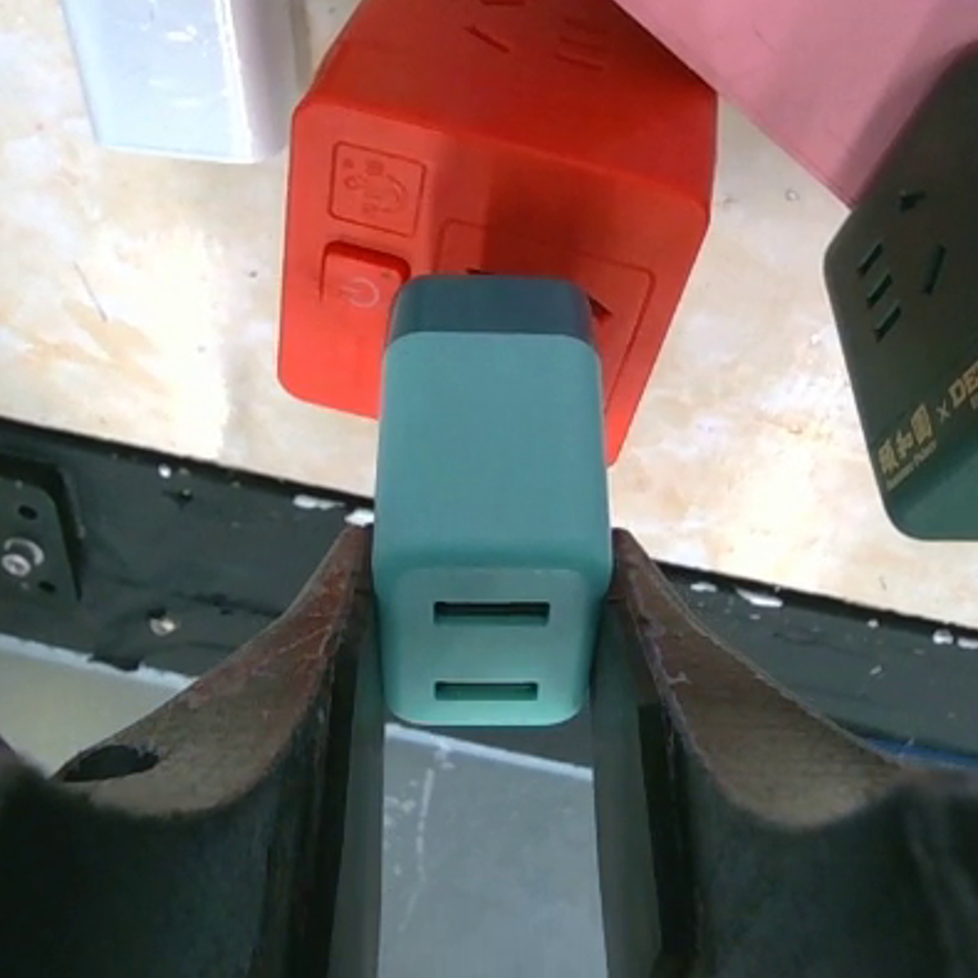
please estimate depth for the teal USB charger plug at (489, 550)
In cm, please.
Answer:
11.2 cm
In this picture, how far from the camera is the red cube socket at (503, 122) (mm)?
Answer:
151 mm
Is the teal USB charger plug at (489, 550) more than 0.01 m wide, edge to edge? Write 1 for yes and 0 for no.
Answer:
1
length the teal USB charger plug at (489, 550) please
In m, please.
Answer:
0.055 m
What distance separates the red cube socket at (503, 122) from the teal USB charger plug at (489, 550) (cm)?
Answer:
6.6 cm
